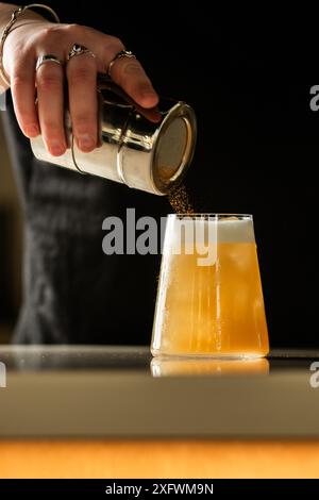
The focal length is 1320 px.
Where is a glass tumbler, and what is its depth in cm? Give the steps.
Position in the image: (210, 289)
Edges: (208, 214), (211, 355)
Span in the image = sqrt((211 - 208)^2 + (355 - 214)^2) = 141 px
Actual span: about 10.8 cm
Distance = focal length * actual span / span in the image = 1320 * 10.8 / 141 = 101.1 cm
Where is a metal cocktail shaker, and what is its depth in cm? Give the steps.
Position in the image: (133, 142)
Edges: (31, 144), (195, 142)
Span in the image = sqrt((195 - 31)^2 + (144 - 142)^2) = 164 px
Actual span: about 11.9 cm
Distance = focal length * actual span / span in the image = 1320 * 11.9 / 164 = 95.8 cm
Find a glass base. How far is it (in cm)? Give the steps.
Position in the image: (208, 355)
Edges: (152, 354), (266, 355)
Span in the image = sqrt((266 - 152)^2 + (355 - 354)^2) = 114 px
Actual span: about 8.5 cm
Distance = focal length * actual span / span in the image = 1320 * 8.5 / 114 = 98.4 cm
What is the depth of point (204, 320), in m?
0.987
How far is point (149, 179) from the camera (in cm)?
93.5
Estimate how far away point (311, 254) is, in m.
1.475
